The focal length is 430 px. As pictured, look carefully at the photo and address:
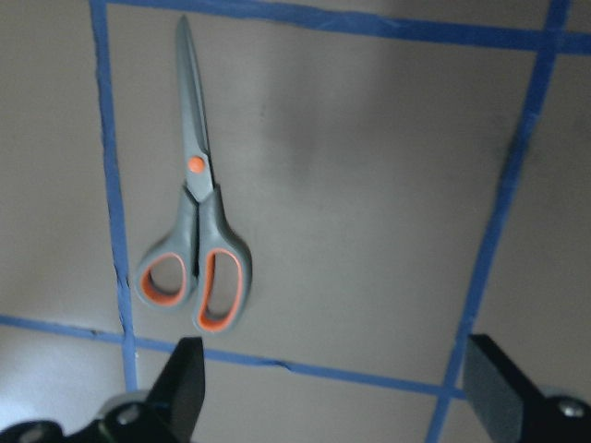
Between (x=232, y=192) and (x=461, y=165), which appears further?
(x=232, y=192)

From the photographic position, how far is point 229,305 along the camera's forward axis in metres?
0.311

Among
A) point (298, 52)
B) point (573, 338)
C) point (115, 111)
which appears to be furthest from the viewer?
point (573, 338)

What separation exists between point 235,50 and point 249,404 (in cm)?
26.8

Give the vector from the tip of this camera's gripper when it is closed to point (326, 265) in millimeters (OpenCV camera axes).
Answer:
(6, -28, 130)

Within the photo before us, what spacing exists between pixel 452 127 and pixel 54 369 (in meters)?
0.357

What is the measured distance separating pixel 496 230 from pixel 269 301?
0.522 feet

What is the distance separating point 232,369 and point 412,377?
138 millimetres

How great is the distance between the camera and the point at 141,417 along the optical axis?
100 mm

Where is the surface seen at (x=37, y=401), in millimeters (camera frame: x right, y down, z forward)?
(-227, 156, 368)

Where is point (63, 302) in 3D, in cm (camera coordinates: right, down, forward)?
(-18.0, 6.2, 32.5)

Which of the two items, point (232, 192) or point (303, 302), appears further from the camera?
point (303, 302)

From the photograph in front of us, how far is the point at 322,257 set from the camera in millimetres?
288

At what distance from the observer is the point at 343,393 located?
0.332m

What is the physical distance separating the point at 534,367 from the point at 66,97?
362 millimetres

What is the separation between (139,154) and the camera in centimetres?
27.3

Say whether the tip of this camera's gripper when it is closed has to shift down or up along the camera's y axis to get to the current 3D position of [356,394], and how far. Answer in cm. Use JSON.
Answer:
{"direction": "down", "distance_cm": 7.6}

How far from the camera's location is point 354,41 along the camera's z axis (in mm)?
235

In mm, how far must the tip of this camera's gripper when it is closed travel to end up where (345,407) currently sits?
199

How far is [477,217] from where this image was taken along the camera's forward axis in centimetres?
26.5

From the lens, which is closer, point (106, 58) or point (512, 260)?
point (106, 58)

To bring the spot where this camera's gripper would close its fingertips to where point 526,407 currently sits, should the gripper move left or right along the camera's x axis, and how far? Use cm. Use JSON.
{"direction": "right", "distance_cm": 4.6}

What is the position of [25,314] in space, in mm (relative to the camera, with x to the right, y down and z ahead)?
(-214, 73, 333)

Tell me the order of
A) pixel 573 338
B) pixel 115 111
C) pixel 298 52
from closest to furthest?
pixel 298 52
pixel 115 111
pixel 573 338

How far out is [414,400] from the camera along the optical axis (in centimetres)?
32.6

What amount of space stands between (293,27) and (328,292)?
6.71 inches

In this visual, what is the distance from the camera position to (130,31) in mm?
246
